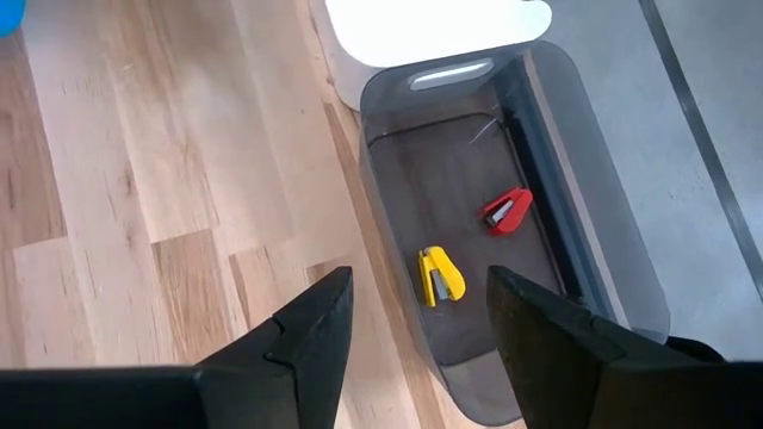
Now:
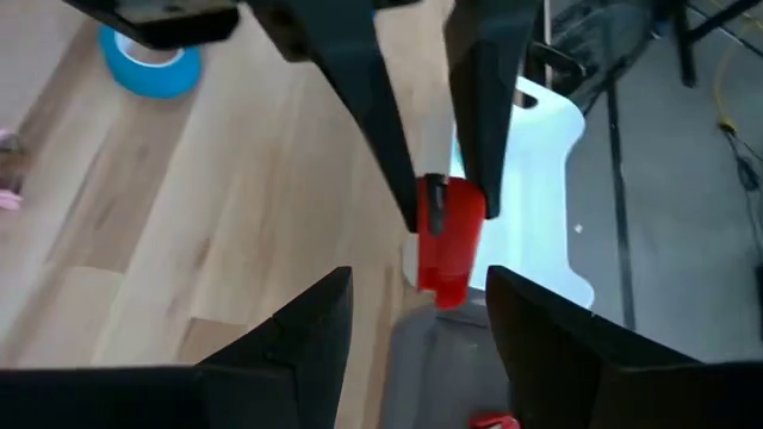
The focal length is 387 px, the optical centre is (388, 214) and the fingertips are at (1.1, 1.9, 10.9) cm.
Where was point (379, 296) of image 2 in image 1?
[330, 138]
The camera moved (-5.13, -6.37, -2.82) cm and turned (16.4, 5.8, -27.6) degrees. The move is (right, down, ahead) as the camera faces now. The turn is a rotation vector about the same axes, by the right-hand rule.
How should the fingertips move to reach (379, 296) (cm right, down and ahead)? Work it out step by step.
In image 1: (330, 138)
Lens distortion: small
Without the rotation = (330, 138) rotated by (-16.4, -5.8, 27.6) degrees = (308, 218)
Shift in y = 218 - 296 = -78 px
Pixels from centre = 218 - 214 = 4 px
Depth = (focal length * move down - pixels from centre * move ahead) / shift = (387 * (-6.37) - 4 * (-2.82)) / (-78) = (-2465.19 - (-11.28)) / (-78) = -2453.91 / (-78) = 31.5 cm
Right of the camera = (x - centre x) * depth / focal length = (379 - 388) * 31.5 / 387 = -0.7 cm
Down from the camera = (y - centre y) * depth / focal length = (296 - 214) * 31.5 / 387 = 6.7 cm
From the fingertips = (right, down, depth) - fingertips = (-0.7, 6.7, 31.5) - (1.1, 1.9, 10.9) = (-1.8, 4.8, 20.6) cm
Would the fingertips close on that exact spot? no
